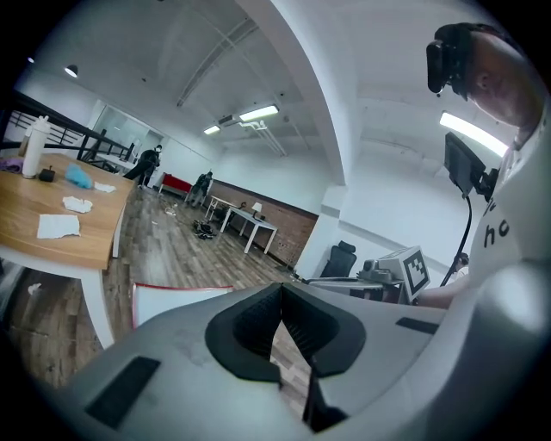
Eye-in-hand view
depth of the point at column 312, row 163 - 317.1 cm.
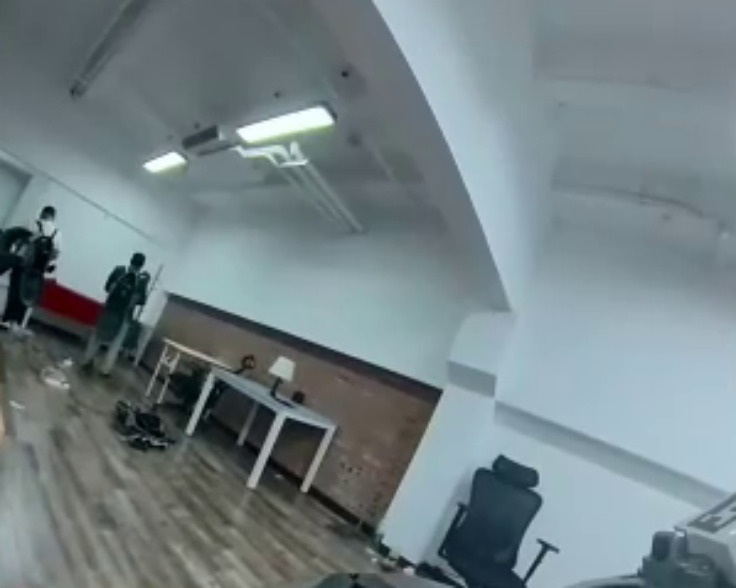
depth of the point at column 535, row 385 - 258.2 cm.
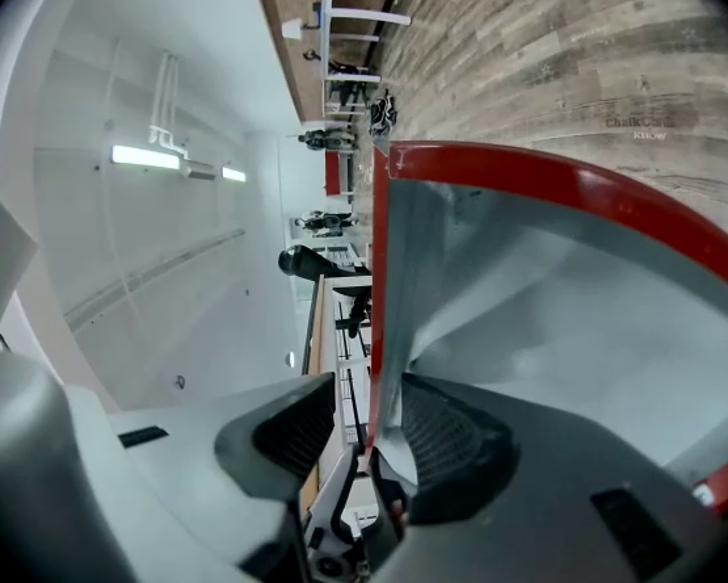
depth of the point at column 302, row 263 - 143.8 cm.
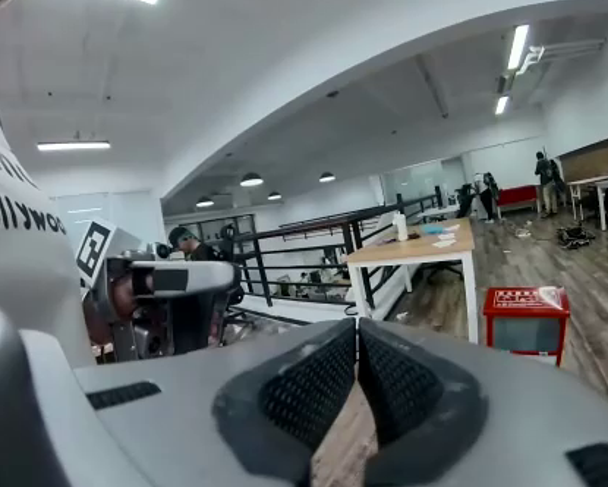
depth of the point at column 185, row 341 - 23.7 cm.
